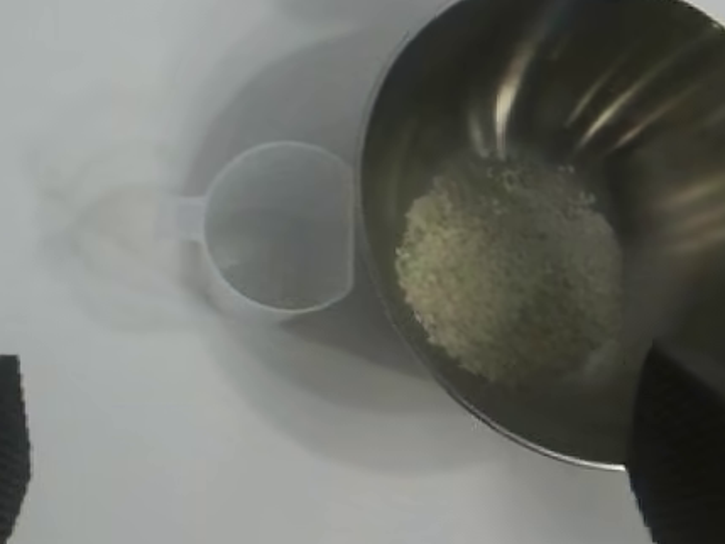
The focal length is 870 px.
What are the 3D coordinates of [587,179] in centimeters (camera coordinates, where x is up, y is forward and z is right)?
(4.6, 44.0, 11.3)

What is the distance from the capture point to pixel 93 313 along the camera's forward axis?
15.53 inches

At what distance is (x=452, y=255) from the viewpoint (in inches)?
16.96

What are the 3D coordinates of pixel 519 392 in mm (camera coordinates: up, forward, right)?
(-56, 414, 73)

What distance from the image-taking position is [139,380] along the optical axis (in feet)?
1.294

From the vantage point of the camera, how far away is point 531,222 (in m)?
0.443

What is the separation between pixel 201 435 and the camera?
1.301 feet

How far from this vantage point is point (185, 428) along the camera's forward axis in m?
0.395

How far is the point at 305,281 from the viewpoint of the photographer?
0.415 meters

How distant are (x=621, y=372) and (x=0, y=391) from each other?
1.156 ft

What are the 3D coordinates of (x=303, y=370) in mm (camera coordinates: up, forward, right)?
(-46, 413, -28)

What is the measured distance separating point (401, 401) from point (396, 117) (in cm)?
13.5

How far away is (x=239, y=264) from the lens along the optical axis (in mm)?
411

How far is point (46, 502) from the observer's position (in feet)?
1.235

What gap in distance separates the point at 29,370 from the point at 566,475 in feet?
0.831

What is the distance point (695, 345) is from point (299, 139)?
0.207 m

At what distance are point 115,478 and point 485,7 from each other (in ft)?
0.846

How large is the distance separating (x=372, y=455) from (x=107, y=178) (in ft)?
0.588
